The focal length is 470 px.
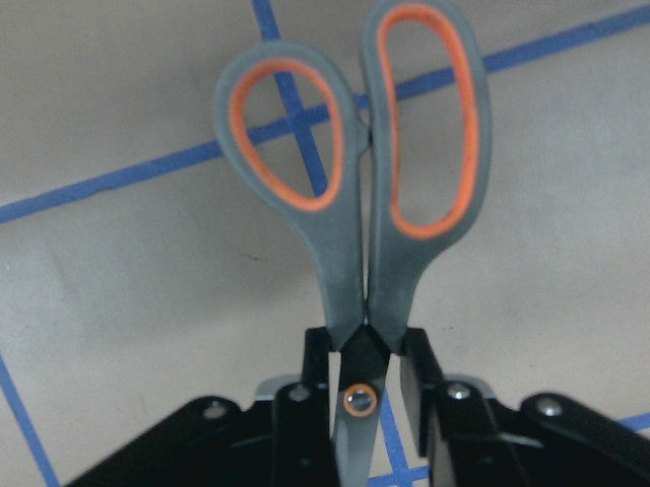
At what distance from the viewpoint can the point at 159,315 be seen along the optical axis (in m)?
0.281

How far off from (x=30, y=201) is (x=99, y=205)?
0.132ft

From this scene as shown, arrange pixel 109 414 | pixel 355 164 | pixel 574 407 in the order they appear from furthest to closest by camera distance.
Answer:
1. pixel 109 414
2. pixel 355 164
3. pixel 574 407

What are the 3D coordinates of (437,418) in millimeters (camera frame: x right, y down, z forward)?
(23, 38, 100)

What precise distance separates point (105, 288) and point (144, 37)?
147mm

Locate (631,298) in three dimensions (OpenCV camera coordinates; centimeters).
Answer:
(17.7, 3.3, 27.5)

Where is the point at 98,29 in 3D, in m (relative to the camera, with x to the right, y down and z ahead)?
(-0.130, -0.120, 0.264)

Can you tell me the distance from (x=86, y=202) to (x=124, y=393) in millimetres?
117

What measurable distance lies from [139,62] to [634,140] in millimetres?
283

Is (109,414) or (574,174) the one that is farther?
(109,414)

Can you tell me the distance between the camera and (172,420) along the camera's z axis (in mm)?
100

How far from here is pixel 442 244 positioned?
14.2 centimetres

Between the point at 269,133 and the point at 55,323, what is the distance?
6.79 inches

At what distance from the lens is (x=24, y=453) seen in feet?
0.979

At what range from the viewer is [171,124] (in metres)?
0.269

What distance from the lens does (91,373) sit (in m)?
0.285

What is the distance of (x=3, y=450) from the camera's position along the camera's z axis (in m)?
0.298

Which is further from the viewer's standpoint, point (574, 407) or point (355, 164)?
point (355, 164)

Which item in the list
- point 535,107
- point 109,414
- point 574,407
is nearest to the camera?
point 574,407

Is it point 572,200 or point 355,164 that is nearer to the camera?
point 355,164

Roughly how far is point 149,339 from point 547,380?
241 mm

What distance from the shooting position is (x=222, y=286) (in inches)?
10.95

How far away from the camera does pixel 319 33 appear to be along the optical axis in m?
0.262
